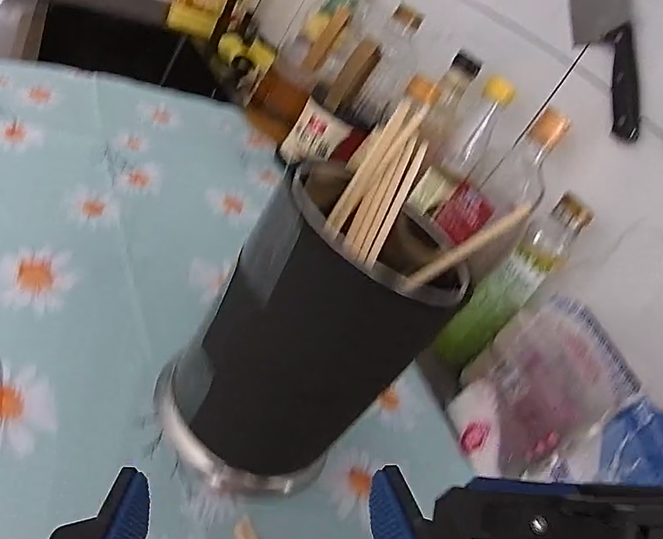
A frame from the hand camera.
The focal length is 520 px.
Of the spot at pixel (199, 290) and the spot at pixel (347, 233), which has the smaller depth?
spot at pixel (347, 233)

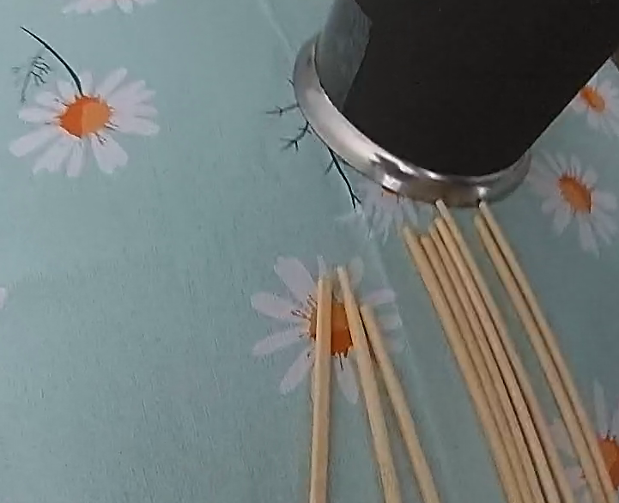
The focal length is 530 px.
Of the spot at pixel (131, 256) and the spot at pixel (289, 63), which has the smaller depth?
spot at pixel (131, 256)

